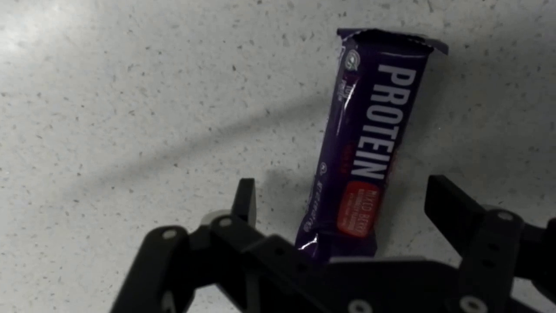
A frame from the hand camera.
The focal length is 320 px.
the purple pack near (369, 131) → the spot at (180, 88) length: 103 mm.
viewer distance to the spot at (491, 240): 93 mm.
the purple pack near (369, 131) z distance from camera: 156 mm.
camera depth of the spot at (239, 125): 178 mm.
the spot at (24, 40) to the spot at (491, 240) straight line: 230 mm.
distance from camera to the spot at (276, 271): 83 mm.
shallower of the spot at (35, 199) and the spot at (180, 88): The spot at (180, 88).
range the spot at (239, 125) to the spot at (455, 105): 115 mm.
